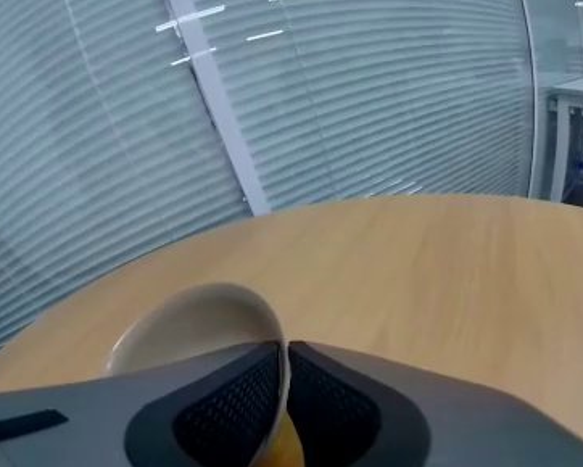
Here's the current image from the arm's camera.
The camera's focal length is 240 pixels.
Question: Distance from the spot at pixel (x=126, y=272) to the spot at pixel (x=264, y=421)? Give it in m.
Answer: approximately 0.365 m

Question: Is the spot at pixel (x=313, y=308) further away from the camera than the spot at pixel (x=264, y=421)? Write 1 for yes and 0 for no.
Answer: 1

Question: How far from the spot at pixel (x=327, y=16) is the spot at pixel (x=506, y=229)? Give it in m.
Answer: approximately 0.399 m

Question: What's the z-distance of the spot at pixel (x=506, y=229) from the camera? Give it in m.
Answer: approximately 0.161 m

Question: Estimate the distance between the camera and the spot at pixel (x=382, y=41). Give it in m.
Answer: approximately 0.351 m

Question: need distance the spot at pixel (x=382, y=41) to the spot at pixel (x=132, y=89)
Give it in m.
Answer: approximately 0.427 m

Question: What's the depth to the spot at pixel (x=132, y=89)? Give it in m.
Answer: approximately 0.283 m

